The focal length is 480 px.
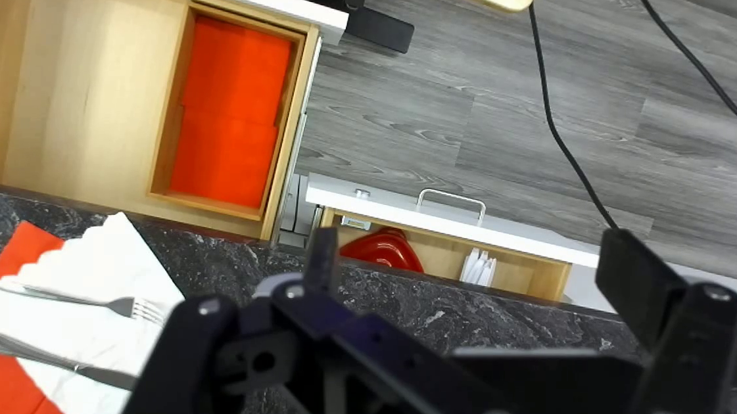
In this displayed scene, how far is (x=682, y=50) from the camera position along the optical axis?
1527 mm

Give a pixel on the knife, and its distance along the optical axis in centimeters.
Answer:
(55, 359), 57.7 centimeters

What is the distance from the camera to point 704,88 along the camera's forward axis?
156.6 cm

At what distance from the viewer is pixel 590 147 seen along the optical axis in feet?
5.13

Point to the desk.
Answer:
(226,265)

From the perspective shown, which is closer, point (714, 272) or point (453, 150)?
point (453, 150)

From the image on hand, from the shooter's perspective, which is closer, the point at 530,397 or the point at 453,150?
the point at 530,397

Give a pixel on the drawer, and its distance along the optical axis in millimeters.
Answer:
(101, 112), 675 millimeters

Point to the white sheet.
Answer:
(85, 331)

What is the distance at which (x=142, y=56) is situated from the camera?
0.67m

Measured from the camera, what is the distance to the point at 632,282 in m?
0.14

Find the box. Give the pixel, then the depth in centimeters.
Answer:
(175, 105), 64.9 centimeters

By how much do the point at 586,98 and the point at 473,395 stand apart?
164.7 centimetres

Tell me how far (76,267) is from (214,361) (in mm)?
556

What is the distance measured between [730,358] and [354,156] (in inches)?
55.53

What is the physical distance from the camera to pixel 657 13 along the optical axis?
1495mm

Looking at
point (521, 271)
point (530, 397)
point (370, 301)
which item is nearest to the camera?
point (530, 397)

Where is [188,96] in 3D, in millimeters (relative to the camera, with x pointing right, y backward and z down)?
(-249, -671, -153)

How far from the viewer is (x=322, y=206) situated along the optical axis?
0.68m

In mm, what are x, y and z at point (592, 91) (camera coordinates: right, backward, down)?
(716, -1522, -372)

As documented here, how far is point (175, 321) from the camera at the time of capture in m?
0.10

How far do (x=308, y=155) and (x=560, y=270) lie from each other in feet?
2.96
